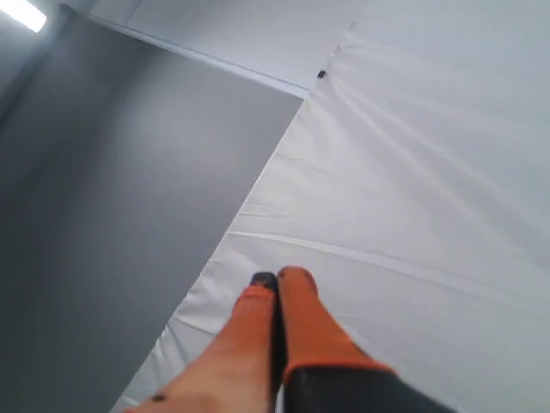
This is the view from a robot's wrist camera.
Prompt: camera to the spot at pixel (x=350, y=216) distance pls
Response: 526mm

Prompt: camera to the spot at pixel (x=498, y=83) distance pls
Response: 533mm

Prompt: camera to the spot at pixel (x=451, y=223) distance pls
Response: 474mm

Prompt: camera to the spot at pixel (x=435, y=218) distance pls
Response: 485mm

